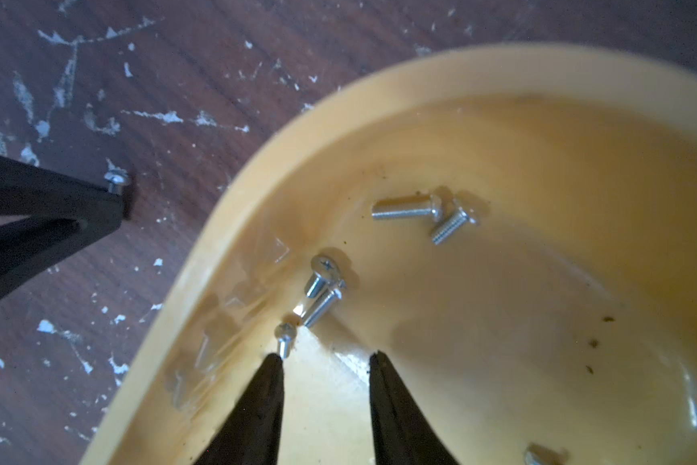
How far forward, along the gripper's axis, is the screw near (427, 205) from the tips of the jaws (millimeters)? -> About 26 mm.
what's the side-to-side gap from the fingers to the screw near (427, 205)
Give it in millimeters. -> 37 mm right.
wrist cam says up or down from the gripper axis for the screw near (427, 205)? -> Up.
